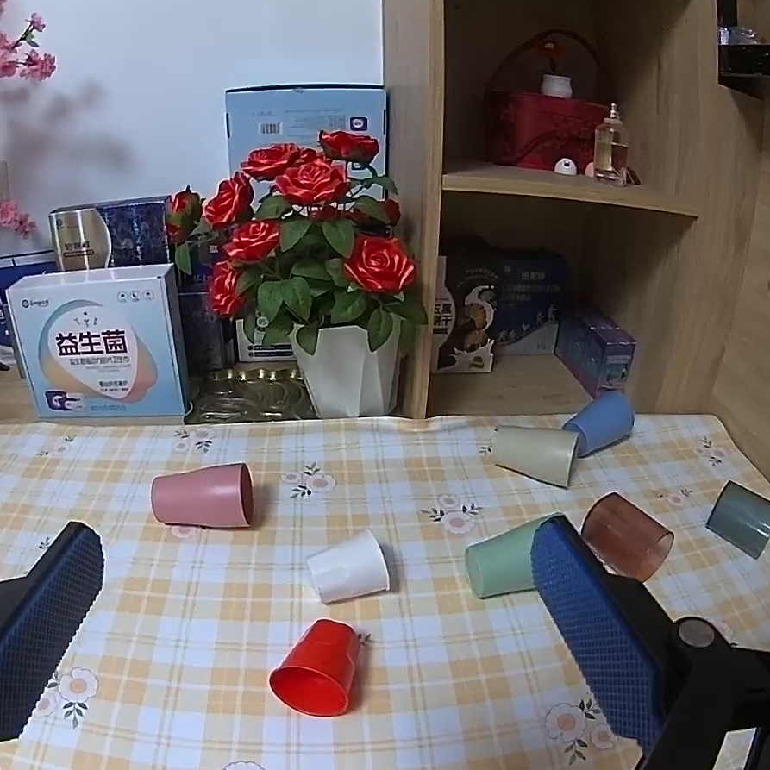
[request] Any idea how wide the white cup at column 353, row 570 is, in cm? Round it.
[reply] 7 centimetres
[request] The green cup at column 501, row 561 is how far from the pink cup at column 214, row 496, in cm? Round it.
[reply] 30 centimetres
